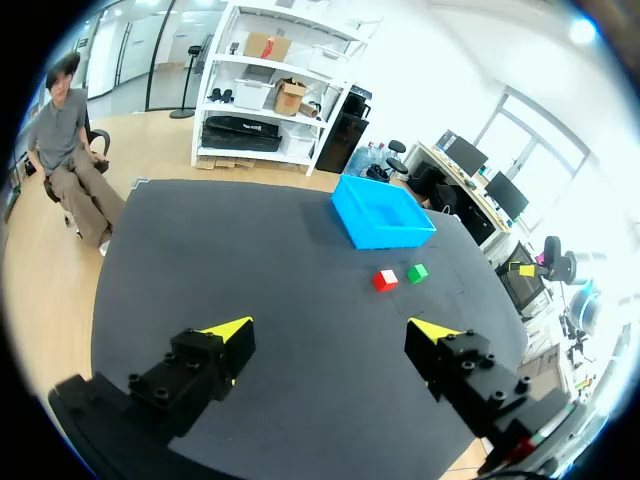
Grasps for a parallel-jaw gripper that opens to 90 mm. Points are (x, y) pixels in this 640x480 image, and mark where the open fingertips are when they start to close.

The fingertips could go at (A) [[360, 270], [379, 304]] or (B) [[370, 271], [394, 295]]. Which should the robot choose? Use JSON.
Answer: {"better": "B", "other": "misses"}

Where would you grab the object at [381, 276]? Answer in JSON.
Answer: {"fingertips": [[375, 269], [391, 295]]}

